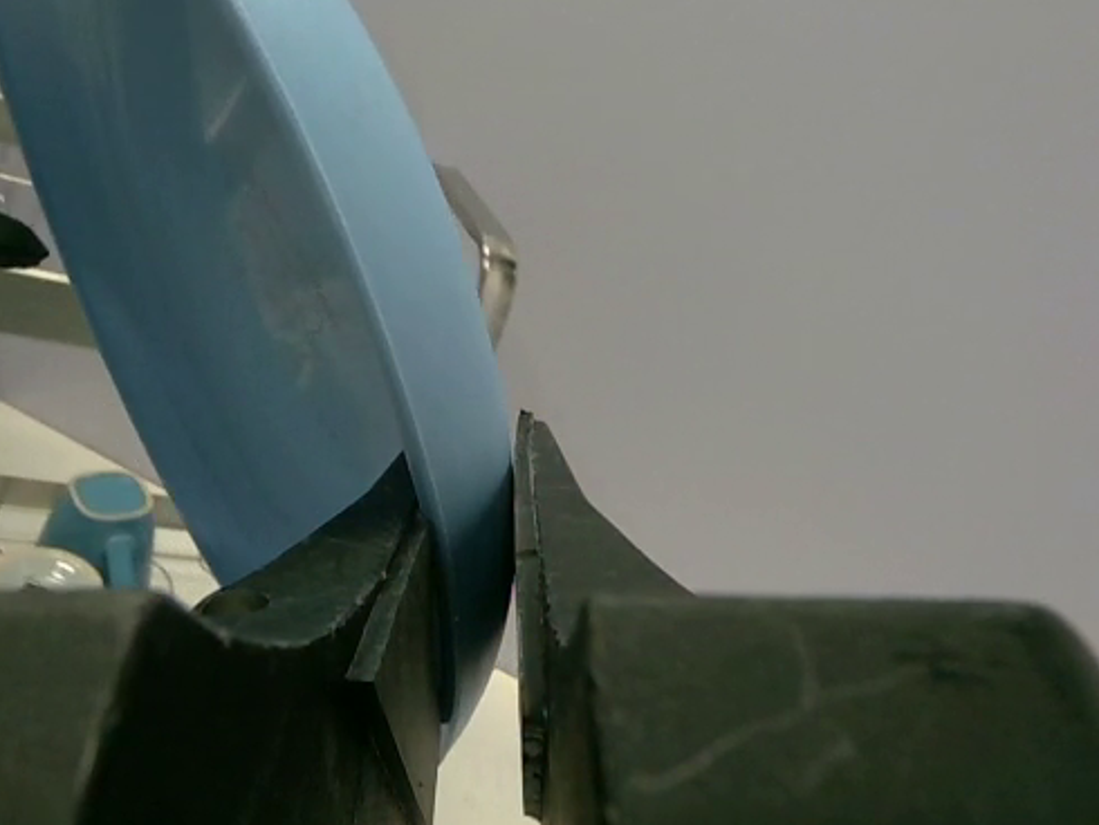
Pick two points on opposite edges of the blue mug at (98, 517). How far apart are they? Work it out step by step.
Physical size ≈ 6.6 cm
Opposite edges: (63, 495), (151, 550)
Size in the image = √((151 - 63)² + (550 - 495)²) = 104 px
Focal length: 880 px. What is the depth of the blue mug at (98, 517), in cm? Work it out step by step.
Depth = focal length · physical size / size in the image = 880 · 6.6 / 104 = 55.8 cm
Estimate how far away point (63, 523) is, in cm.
56.4
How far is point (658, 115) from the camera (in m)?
0.64
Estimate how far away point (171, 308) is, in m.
0.23
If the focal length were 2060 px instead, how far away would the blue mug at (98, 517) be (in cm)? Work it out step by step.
Depth = focal length · physical size / size in the image = 2060 · 6.6 / 104 = 130.7 cm
